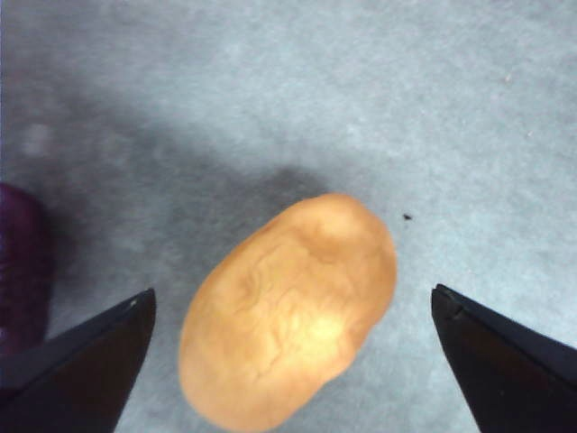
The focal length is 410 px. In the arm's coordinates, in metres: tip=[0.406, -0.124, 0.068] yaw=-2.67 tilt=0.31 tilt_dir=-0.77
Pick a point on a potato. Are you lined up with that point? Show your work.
Potato: pixel (281, 316)
Spot straight below the gripper: (295, 299)
Gap right in the image ≈ -0.005 m
Gap up in the image ≈ -0.005 m
Image right, in the arm's axes = (cos(yaw), sin(yaw)) = (cos(-2.67), sin(-2.67)) = (-0.891, -0.454)
Image up, in the arm's axes = (-sin(yaw), cos(yaw)) = (0.454, -0.891)
Move = gap right * image right + gap up * image up = -0.005 * (-0.891, -0.454) + (-0.005) * (0.454, -0.891) = (0.002, 0.007) m
Target = tip + move = (0.406, -0.124) + (0.002, 0.007) = (0.408, -0.117) m
Distance to move = sqrt(0.002^2 + 0.007^2) = 0.007 m
Lined up (within 0.02 m)? 0.007 < 0.02, so yes
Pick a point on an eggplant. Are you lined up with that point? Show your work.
Eggplant: pixel (27, 243)
Spot straight below the gripper: (295, 299)
Gap right in the image ≈ -0.112 m
Gap up in the image ≈ 0.013 m
Image right, in the arm's axes = (cos(yaw), sin(yaw)) = (cos(-2.67), sin(-2.67)) = (-0.891, -0.454)
Image up, in the arm's axes = (-sin(yaw), cos(yaw)) = (0.454, -0.891)
Move = gap right * image right + gap up * image up = -0.112 * (-0.891, -0.454) + 0.013 * (0.454, -0.891) = (0.106, 0.039) m
Target = tip + move = (0.406, -0.124) + (0.106, 0.039) = (0.512, -0.085) m
Distance to move = sqrt(0.106^2 + 0.039^2) = 0.113 m
Lined up (within 0.02 m)? 0.113 >= 0.02, so no
